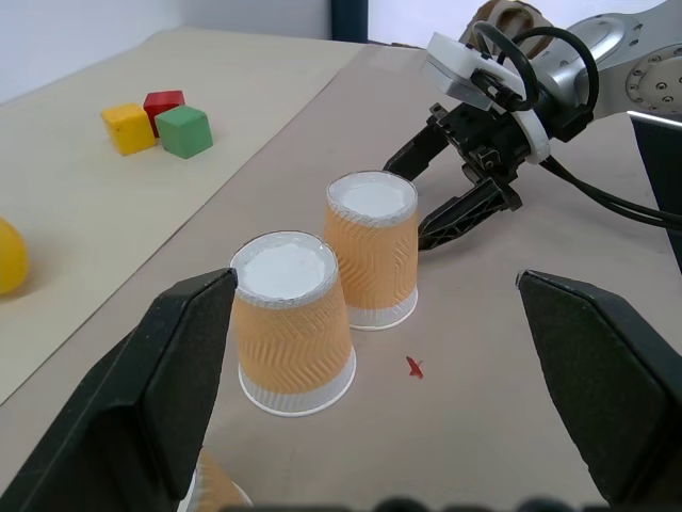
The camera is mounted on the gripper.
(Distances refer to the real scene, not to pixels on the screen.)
Say how far the point at (x=126, y=289) is from the point at (x=103, y=232). around 8.2 cm
Say how far the point at (x=268, y=130) is from the point at (x=630, y=399). around 49.1 cm
Say how far the point at (x=423, y=402) is from the point at (x=334, y=383). around 5.3 cm
how far past the point at (x=126, y=289) is the point at (x=103, y=232), depth-wise around 5.0 cm
